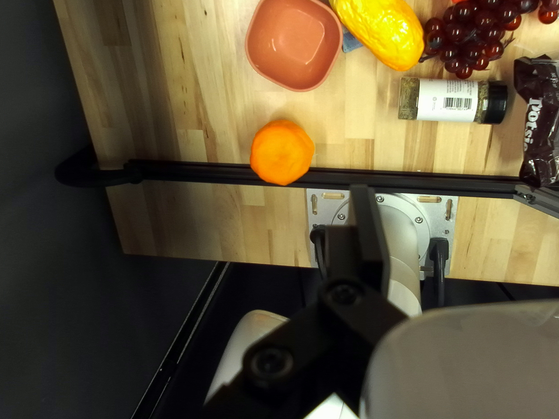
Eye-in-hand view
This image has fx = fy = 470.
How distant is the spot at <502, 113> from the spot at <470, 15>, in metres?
0.102 metres.
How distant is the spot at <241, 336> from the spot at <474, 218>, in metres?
0.350 metres.
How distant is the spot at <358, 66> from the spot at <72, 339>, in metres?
0.520 metres.
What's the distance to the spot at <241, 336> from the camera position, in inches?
14.3 inches.
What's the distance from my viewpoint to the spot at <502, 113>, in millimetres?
459 millimetres.
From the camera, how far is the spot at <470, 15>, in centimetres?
42.6 centimetres.
